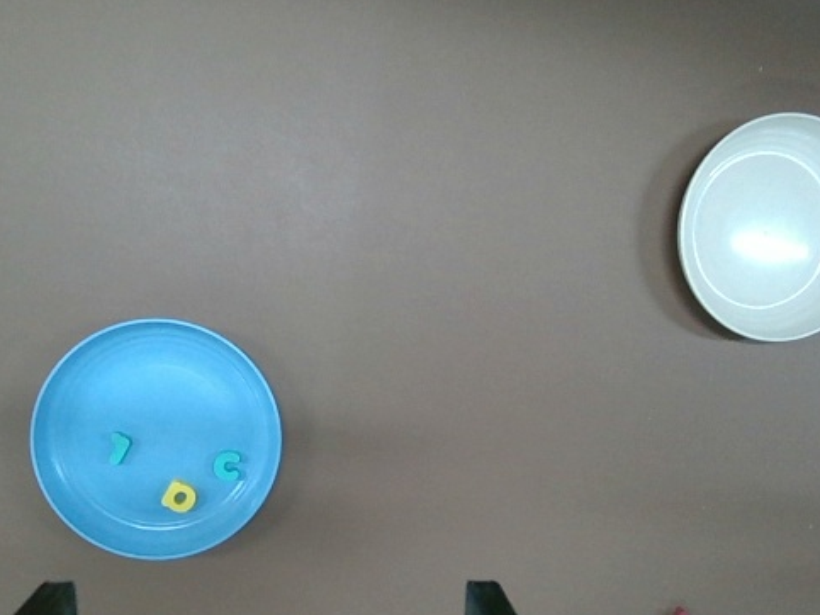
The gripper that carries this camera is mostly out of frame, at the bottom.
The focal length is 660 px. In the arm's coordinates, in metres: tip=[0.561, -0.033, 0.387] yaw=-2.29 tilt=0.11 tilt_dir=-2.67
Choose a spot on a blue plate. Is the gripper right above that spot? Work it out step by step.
Blue plate: pixel (163, 389)
Where the gripper would land: (255, 367)
Gap right in the picture ≈ -0.076 m
Gap up in the picture ≈ -0.020 m
Picture right, in the arm's axes = (cos(yaw), sin(yaw)) = (cos(-2.29), sin(-2.29)) = (-0.659, -0.752)
Picture up, in the arm's axes = (-sin(yaw), cos(yaw)) = (0.752, -0.659)
Move = gap right × picture right + gap up × picture up = -0.076 × (-0.659, -0.752) + (-0.020) × (0.752, -0.659) = (0.035, 0.070) m
New position = tip + move = (0.561, -0.033) + (0.035, 0.070) = (0.596, 0.037) m
Distance to move = √(0.035² + 0.070²) = 0.078 m
Lined up (within 0.02 m)? 0.078 ≥ 0.02, so no
